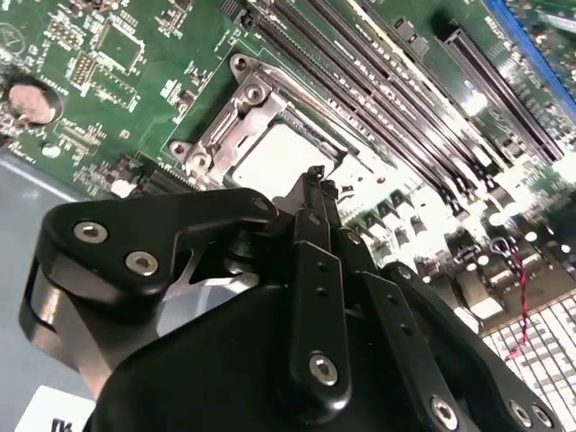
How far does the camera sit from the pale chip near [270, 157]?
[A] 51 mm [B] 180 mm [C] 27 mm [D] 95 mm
B
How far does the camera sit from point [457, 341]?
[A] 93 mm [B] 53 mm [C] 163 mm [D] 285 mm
A
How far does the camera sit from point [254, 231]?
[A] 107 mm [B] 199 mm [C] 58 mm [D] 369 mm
A
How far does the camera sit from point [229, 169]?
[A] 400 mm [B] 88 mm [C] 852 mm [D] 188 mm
D
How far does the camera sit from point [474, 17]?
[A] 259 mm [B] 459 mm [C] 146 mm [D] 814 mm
C
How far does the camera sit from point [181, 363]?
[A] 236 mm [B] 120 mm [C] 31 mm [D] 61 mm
D
